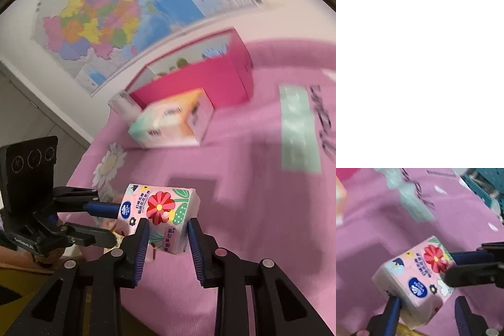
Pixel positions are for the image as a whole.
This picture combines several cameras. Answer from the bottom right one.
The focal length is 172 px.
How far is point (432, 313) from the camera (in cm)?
12.1
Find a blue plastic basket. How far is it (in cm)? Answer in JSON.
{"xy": [497, 170], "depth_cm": 68.8}
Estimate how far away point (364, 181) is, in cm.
25.3
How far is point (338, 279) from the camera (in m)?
0.15
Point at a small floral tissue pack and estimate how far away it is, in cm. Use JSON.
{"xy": [416, 279], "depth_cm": 12.5}
